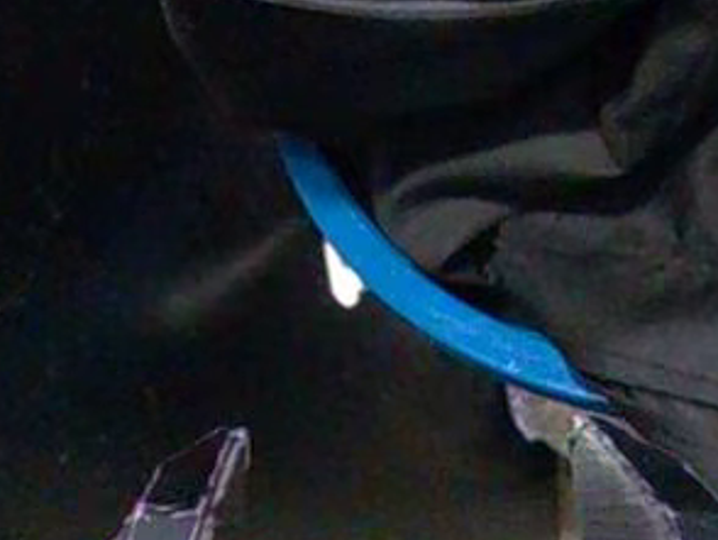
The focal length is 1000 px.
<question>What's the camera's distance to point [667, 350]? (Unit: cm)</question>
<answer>23.6</answer>
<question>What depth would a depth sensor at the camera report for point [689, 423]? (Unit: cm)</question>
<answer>22.0</answer>
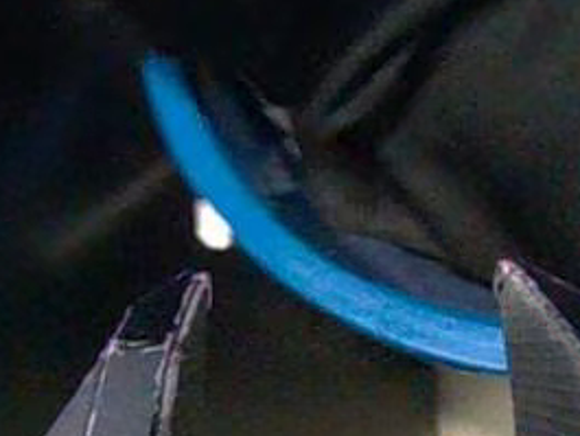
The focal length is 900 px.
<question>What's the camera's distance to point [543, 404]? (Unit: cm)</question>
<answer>9.6</answer>
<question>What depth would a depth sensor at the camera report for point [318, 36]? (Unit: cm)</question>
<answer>24.0</answer>
